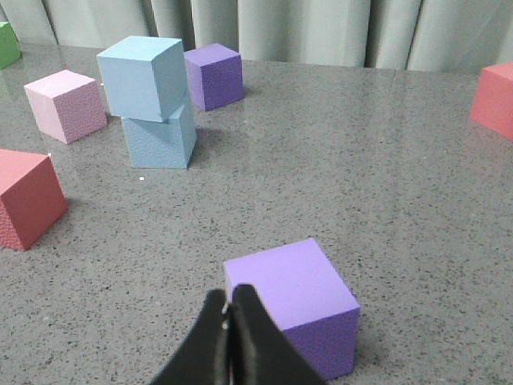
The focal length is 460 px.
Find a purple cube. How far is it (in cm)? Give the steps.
Pixel: (292, 301)
Edge pixels: (252, 254), (356, 339)
Apparent size = √((356 - 252)² + (339 - 254)²) = 134 px
Physical size ≈ 7.7 cm
Distance from the camera = focal length × physical size / apparent size = 460 × 7.7 / 134 = 26.4 cm
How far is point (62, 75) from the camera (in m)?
0.556
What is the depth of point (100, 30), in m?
0.808
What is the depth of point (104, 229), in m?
0.411
